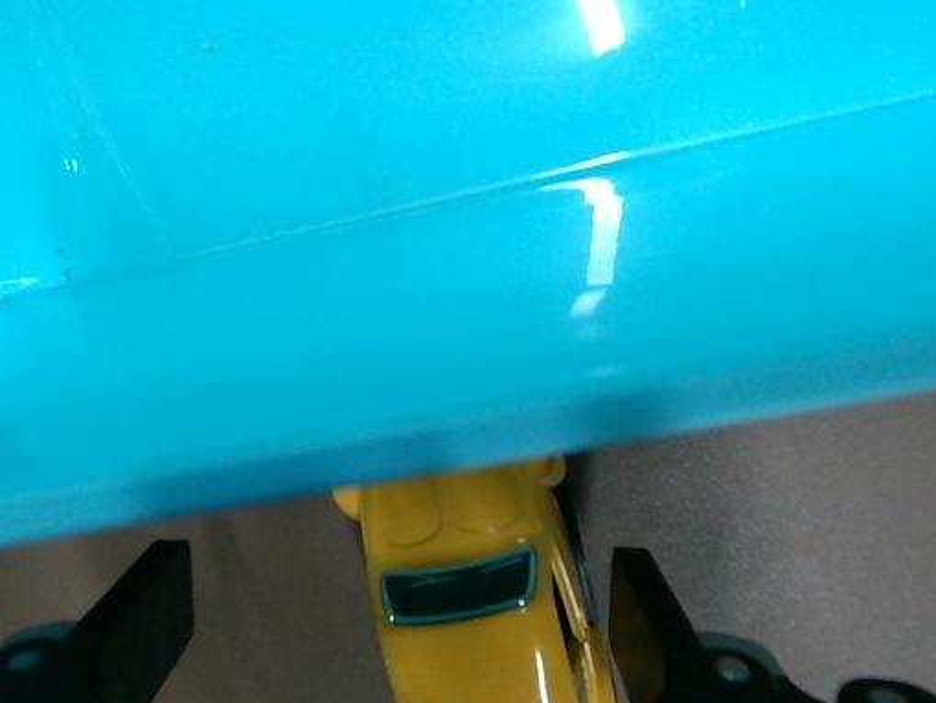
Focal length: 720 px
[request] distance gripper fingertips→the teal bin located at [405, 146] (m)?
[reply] Close to 0.099 metres.
